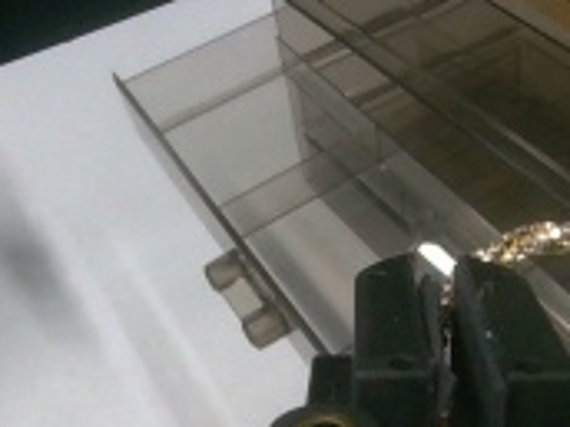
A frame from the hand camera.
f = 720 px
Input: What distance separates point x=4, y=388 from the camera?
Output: 0.307 metres
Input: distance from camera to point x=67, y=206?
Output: 0.385 metres
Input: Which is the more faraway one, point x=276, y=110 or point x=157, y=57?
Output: point x=157, y=57
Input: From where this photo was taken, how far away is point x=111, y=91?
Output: 0.457 metres
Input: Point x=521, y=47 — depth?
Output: 0.327 metres
